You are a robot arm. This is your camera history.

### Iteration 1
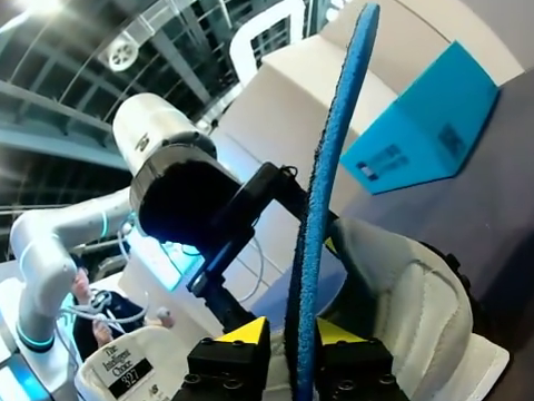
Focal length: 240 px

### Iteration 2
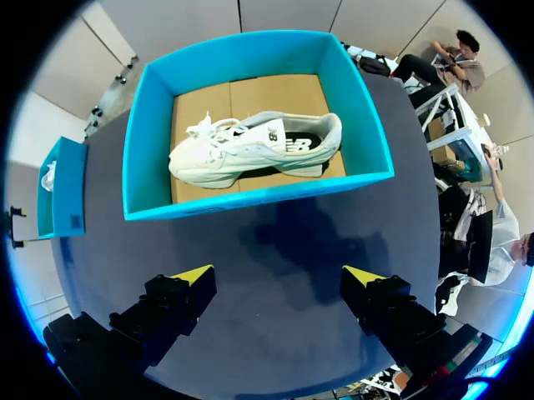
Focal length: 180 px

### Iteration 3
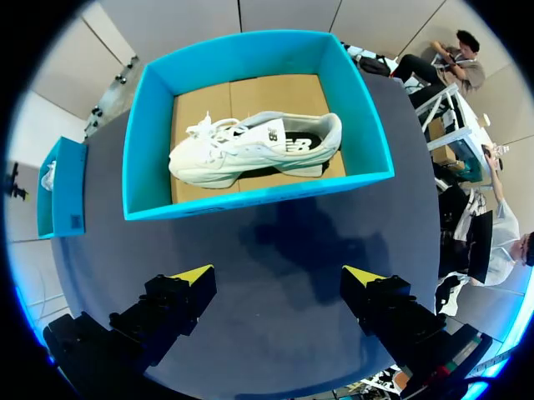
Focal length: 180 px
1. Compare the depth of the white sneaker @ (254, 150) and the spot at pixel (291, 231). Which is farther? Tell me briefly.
The spot at pixel (291, 231) is deeper.
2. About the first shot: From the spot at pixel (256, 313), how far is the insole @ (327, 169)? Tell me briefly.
The distance is about 0.717 m.
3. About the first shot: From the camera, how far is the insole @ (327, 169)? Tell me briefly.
Somewhere near 0.084 m.
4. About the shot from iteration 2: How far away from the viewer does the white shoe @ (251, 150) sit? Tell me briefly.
Its depth is about 0.214 m.
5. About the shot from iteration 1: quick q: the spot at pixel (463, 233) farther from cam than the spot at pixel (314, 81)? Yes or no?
No.
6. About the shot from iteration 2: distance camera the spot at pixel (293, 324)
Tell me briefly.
About 0.316 m.
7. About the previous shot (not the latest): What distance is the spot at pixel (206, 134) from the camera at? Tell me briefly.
Maybe 0.228 m.
